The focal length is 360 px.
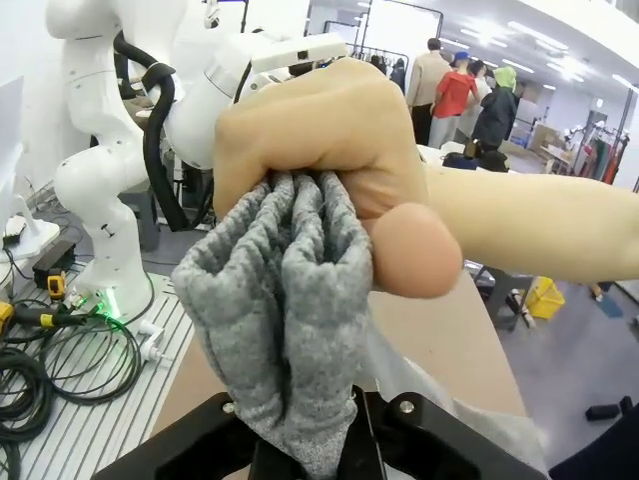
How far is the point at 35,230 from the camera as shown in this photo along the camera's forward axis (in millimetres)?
811

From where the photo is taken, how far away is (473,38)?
5.159 m

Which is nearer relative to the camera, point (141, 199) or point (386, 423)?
point (386, 423)

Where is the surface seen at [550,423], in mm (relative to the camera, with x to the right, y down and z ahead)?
(1198, 899, 1452)

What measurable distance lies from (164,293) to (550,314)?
246.9cm

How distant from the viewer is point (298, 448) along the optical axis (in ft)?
0.270

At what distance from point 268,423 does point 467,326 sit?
0.715 m

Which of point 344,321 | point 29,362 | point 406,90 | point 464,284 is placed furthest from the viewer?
point 406,90

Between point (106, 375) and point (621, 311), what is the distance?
367.8 centimetres

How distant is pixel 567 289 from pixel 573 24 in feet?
9.909

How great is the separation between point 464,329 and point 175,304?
672mm

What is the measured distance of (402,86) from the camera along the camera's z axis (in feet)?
12.532

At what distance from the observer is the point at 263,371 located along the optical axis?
8.2 centimetres

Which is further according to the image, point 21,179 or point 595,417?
point 21,179

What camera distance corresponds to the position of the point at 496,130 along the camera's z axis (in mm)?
3555

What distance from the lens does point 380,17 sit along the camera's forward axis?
373.1 cm

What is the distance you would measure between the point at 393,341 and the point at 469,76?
381.1cm

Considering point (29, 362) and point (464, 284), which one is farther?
point (464, 284)

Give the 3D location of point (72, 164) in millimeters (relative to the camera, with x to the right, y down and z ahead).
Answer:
(-445, -153, 533)

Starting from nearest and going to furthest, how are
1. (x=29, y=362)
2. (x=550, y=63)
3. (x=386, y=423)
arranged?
(x=386, y=423)
(x=29, y=362)
(x=550, y=63)

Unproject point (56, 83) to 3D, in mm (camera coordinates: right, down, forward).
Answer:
(-2355, -1486, 2377)

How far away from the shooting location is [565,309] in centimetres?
237.5

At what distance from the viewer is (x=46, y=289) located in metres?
0.750
